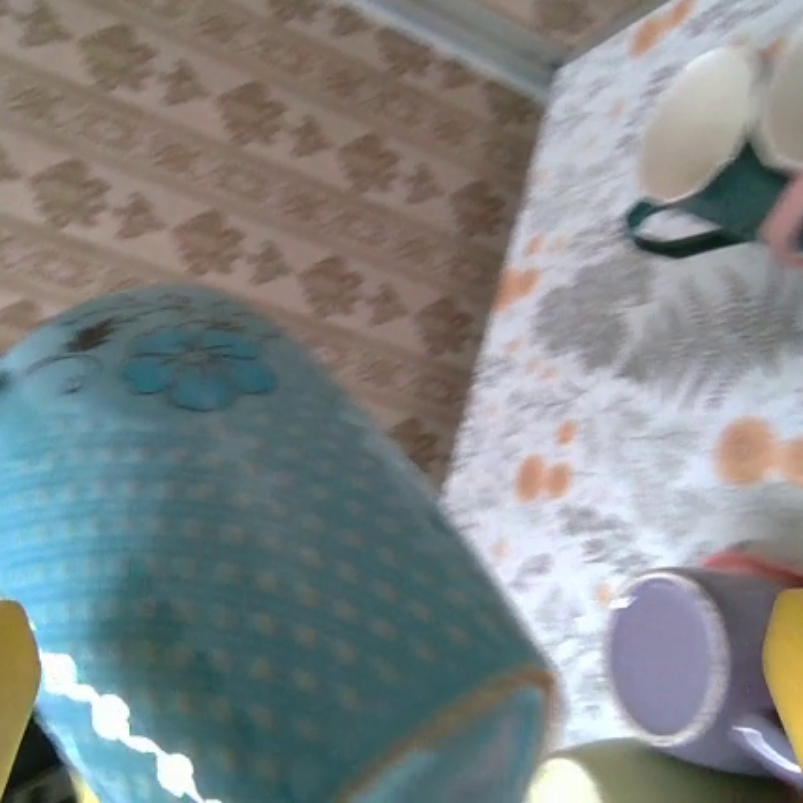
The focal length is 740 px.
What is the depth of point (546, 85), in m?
0.849
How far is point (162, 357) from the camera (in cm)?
12.7
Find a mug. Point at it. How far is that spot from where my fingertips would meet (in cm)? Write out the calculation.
Where the fingertips would meet: pixel (401, 631), depth ≈ 9.3 cm
Mug: pixel (683, 642), depth ≈ 31.1 cm
Ahead = object depth − fingertip depth = 31.1 − 9.3 = 21.8 cm
Right of the fingertips ≈ 12.3 cm
Down from the fingertips ≈ 8.8 cm
Total distance = √(ahead² + right² + down²) = √(21.8² + 12.3² + 8.8²) = 26.5 cm
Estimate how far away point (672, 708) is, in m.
0.305
